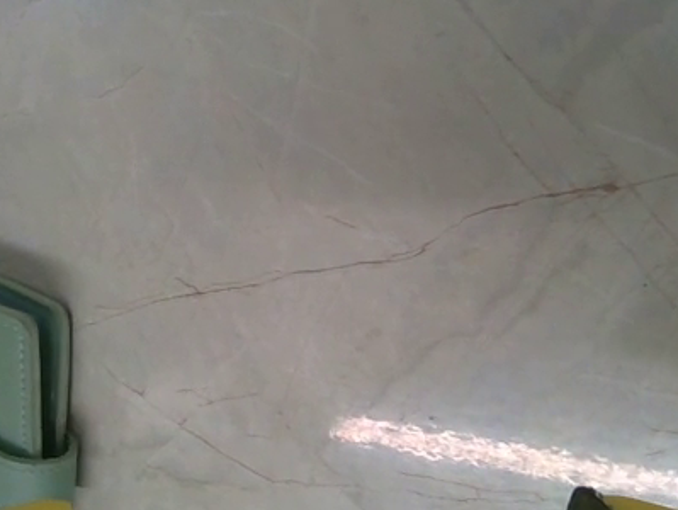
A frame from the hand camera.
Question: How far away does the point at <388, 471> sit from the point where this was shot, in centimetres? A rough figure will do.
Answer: That's 15 centimetres.

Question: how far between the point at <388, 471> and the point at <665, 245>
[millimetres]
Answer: I'd say 75 millimetres.

